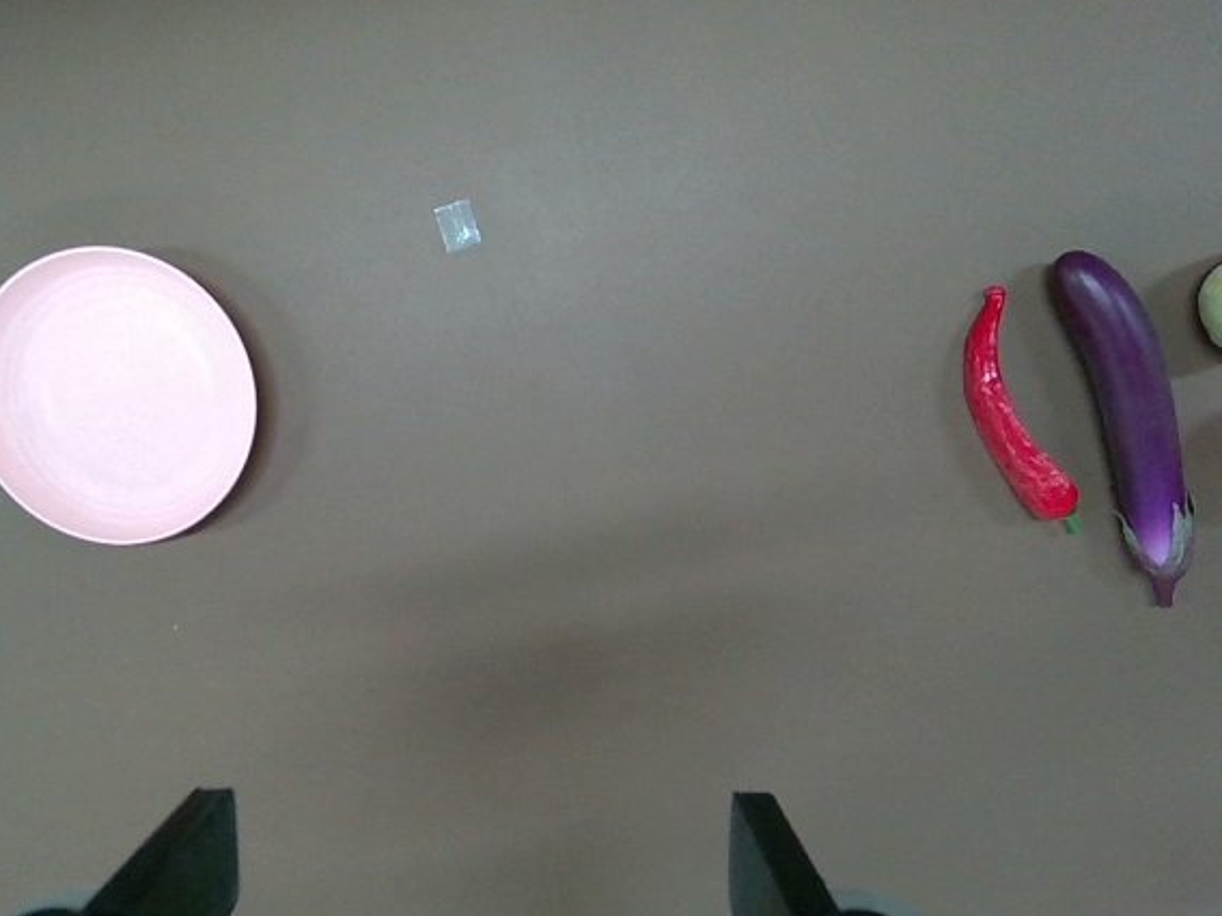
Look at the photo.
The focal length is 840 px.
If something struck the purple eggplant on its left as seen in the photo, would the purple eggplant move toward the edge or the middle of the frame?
The edge
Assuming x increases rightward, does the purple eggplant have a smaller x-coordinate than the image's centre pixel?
No
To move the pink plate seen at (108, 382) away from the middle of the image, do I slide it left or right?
Left
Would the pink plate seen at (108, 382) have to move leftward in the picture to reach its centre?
No
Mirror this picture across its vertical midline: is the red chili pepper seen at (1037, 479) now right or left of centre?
Left
